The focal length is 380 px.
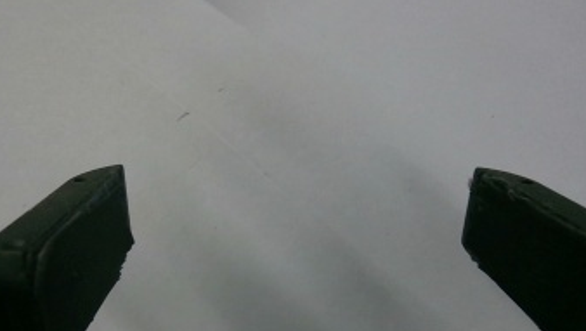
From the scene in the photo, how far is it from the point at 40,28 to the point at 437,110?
0.604 ft

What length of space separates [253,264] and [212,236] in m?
0.02

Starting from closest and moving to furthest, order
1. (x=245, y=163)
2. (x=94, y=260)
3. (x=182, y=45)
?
(x=94, y=260)
(x=245, y=163)
(x=182, y=45)

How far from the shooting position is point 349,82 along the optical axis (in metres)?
0.17

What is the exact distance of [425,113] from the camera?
16.1 cm

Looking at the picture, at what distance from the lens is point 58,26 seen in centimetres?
16.8

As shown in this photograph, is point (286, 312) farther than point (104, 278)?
Yes

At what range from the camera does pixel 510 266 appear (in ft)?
0.28

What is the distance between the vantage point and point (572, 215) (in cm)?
7.4

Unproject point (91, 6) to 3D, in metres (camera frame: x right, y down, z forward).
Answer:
(-0.098, -0.078, 0.174)

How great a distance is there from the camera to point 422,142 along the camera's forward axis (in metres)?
0.15

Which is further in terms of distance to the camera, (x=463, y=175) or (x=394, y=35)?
(x=394, y=35)

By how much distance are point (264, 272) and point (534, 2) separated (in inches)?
7.19

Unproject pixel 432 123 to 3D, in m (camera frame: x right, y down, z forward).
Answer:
(0.057, -0.017, 0.159)

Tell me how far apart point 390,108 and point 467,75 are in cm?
4.0

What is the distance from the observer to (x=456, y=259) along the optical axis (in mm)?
138

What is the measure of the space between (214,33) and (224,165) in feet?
0.22

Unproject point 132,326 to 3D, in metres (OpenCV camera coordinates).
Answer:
(-0.053, 0.053, 0.121)

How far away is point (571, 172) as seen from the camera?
0.15m

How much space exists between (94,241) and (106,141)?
0.279ft

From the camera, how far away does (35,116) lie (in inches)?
5.82

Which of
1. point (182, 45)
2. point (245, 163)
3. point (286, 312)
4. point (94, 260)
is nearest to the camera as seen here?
point (94, 260)
